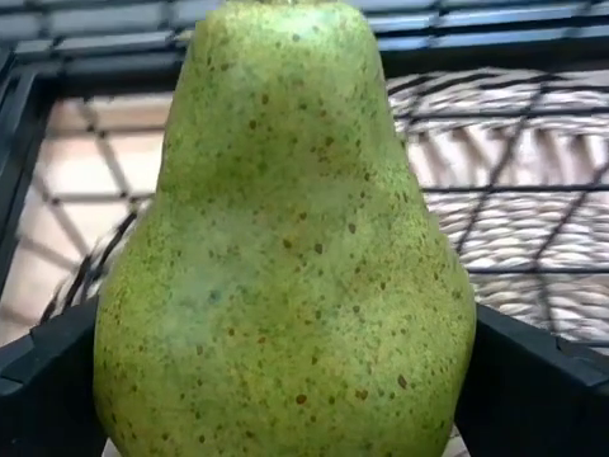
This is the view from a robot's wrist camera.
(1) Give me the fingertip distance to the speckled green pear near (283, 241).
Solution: Roughly 48mm.
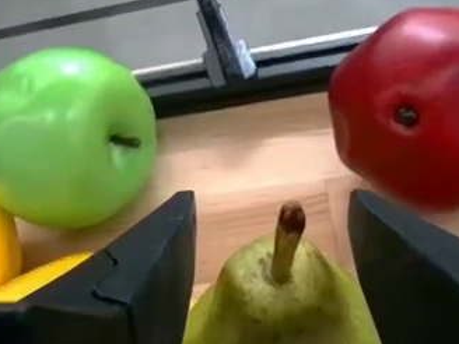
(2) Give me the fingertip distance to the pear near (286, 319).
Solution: Roughly 26mm.
